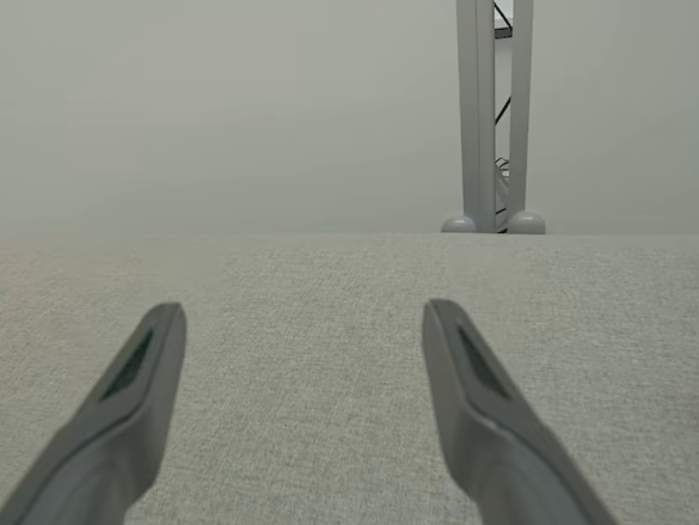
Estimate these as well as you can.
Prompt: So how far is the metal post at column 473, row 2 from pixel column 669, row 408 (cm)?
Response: My estimate is 46.8 cm.

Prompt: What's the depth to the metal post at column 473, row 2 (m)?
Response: Maybe 0.580 m.

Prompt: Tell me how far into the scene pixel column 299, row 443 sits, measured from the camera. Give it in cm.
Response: Depth: 22.4 cm.

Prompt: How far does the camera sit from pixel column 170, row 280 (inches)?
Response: Approximately 14.3 in.

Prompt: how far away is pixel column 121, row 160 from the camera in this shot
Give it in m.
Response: About 0.757 m from the camera.

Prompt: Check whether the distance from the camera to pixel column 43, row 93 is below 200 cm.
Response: yep

